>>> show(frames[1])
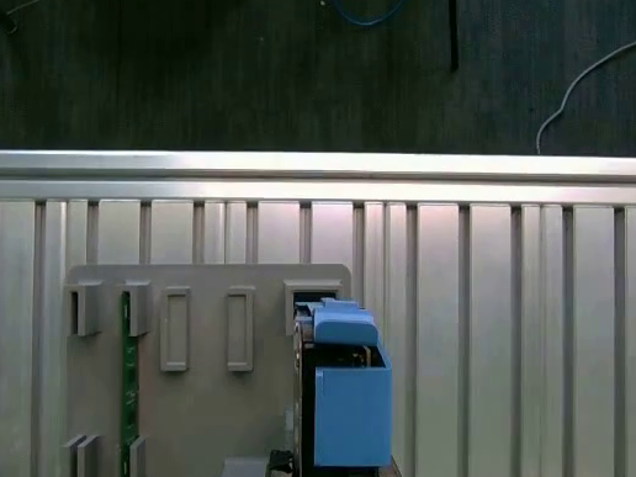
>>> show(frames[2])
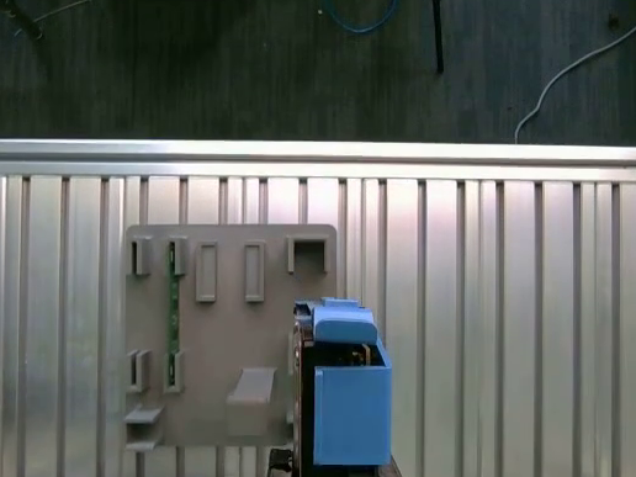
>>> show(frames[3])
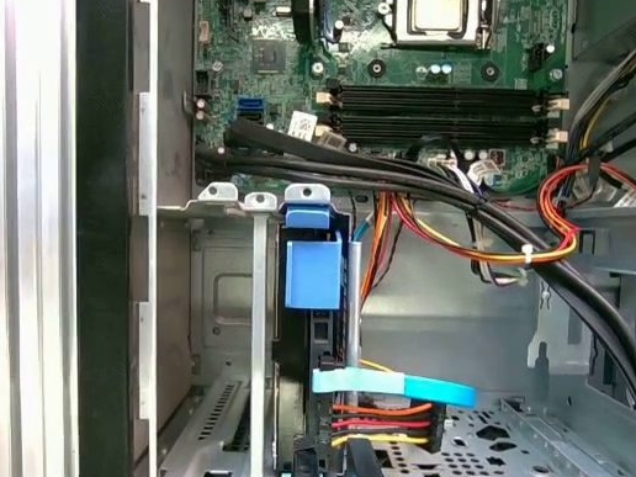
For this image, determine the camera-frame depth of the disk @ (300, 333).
about 193 mm
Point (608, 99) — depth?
about 323 mm
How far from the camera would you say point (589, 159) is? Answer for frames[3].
about 294 mm
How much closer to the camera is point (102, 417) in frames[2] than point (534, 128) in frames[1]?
766 mm
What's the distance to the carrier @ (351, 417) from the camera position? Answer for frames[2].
about 119 mm
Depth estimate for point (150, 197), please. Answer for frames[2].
about 482 mm
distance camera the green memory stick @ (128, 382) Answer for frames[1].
about 325 mm
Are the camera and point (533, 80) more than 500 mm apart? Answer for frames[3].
no
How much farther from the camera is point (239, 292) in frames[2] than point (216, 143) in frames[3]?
145 mm
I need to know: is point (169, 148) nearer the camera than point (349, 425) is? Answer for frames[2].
no
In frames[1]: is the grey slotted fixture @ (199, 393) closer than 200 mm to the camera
no
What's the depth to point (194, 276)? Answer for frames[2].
about 470 mm
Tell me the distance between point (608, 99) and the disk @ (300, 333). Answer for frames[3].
about 267 mm
